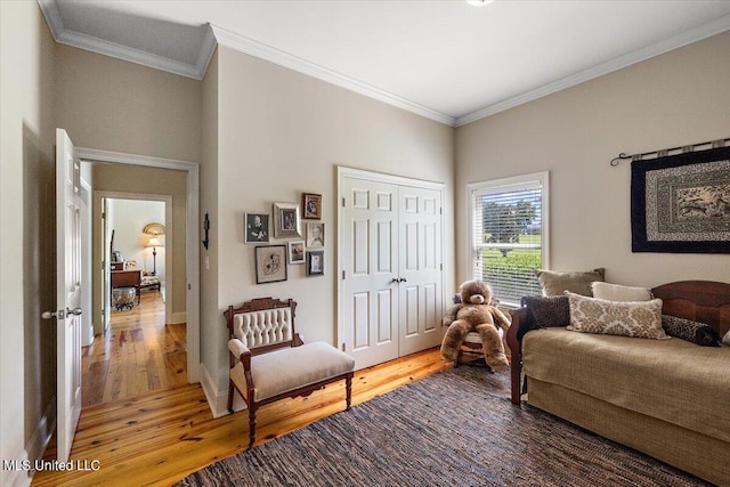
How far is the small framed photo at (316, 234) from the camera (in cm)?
305.7
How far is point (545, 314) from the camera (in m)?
2.695
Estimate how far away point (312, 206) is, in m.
3.004
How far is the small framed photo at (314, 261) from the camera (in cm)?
303.7
